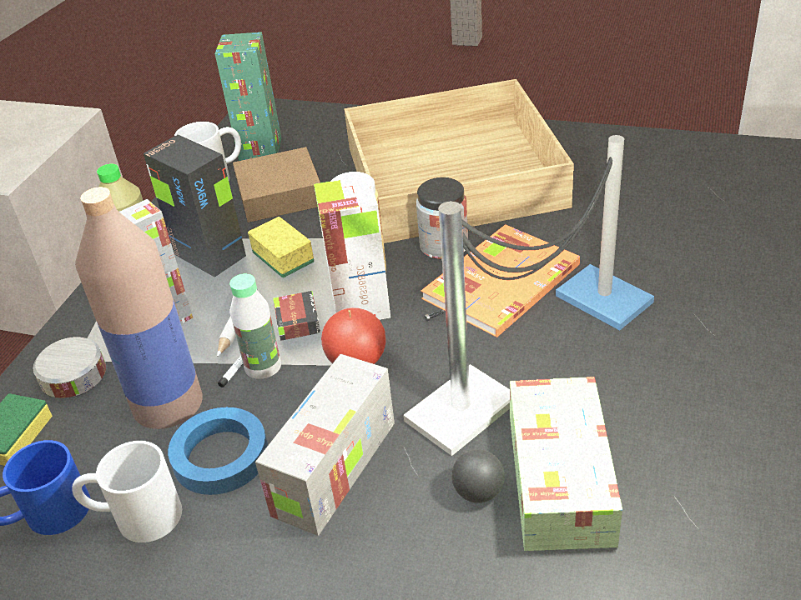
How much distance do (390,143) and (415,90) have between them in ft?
6.148

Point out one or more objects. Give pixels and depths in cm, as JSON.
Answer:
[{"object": "book", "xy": [505, 297], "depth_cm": 125.1}, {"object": "can", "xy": [69, 367], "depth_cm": 118.1}]

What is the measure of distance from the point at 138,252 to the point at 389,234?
0.468 metres

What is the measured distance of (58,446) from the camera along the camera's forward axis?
1.030 meters

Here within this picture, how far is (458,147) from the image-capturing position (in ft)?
5.168

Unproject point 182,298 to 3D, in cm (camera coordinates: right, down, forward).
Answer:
(-29.4, -0.2, 126.3)

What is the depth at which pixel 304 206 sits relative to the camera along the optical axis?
1.468 metres

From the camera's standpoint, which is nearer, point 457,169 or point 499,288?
point 499,288

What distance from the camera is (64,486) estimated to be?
100.1 cm

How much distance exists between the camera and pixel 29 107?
98.85 inches

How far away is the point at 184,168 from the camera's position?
4.117ft

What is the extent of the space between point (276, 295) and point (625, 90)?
90.86 inches

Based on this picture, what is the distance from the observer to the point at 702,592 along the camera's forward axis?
0.911 meters

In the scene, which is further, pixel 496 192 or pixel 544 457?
pixel 496 192

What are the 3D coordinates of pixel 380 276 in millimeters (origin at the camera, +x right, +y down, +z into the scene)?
(-26, -31, 1210)

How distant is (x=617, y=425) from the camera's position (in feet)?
3.551

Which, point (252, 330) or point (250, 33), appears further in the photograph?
point (250, 33)

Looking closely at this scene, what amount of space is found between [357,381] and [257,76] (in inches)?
26.26
